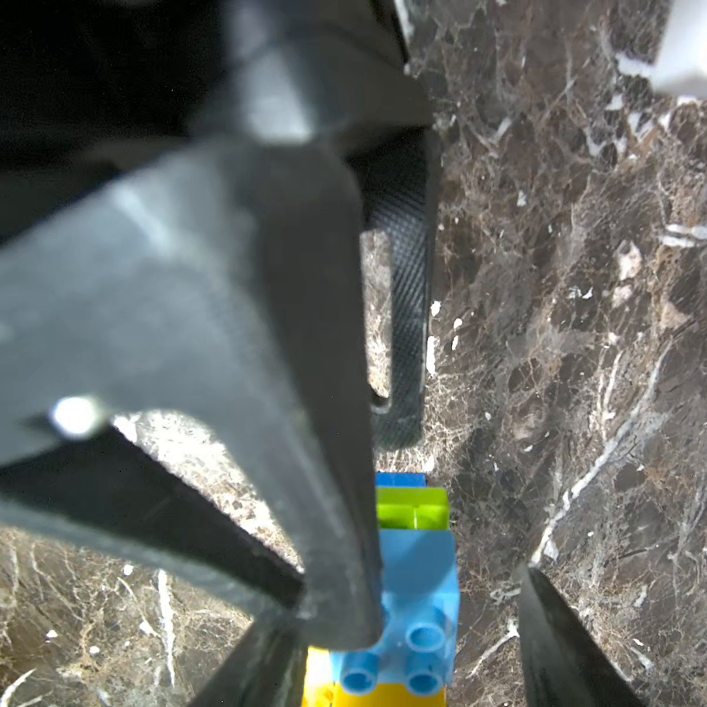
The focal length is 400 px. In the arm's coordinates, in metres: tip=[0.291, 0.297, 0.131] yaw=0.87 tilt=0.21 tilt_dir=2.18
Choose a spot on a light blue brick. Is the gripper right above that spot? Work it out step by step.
Light blue brick: at (419, 553)
Spot straight below the gripper: (410, 589)
Offset right in the picture ≈ 0.002 m
Offset up in the picture ≈ 0.003 m
Picture right, in the arm's axes = (cos(yaw), sin(yaw)) = (cos(0.87), sin(0.87)) = (0.645, 0.764)
Picture up, in the arm's axes = (-sin(yaw), cos(yaw)) = (-0.764, 0.645)
Move = offset right × picture right + offset up × picture up = 0.002 × (0.645, 0.764) + 0.003 × (-0.764, 0.645) = (-0.001, 0.003) m
Goal = tip + move = (0.291, 0.297) + (-0.001, 0.003) = (0.290, 0.300) m
Distance to move = √((-0.001)² + 0.003²) = 0.003 m
Lined up (within 0.02 m)? 0.003 < 0.02, so yes
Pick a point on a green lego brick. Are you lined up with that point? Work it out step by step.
Green lego brick: at (411, 509)
Spot straight below the gripper: (410, 589)
Offset right in the picture ≈ 0.001 m
Offset up in the picture ≈ 0.008 m
Picture right, in the arm's axes = (cos(yaw), sin(yaw)) = (cos(0.87), sin(0.87)) = (0.645, 0.764)
Picture up, in the arm's axes = (-sin(yaw), cos(yaw)) = (-0.764, 0.645)
Move = offset right × picture right + offset up × picture up = 0.001 × (0.645, 0.764) + 0.008 × (-0.764, 0.645) = (-0.005, 0.006) m
Goal = tip + move = (0.291, 0.297) + (-0.005, 0.006) = (0.286, 0.303) m
Distance to move = √((-0.005)² + 0.006²) = 0.008 m
Lined up (within 0.02 m)? 0.008 < 0.02, so yes
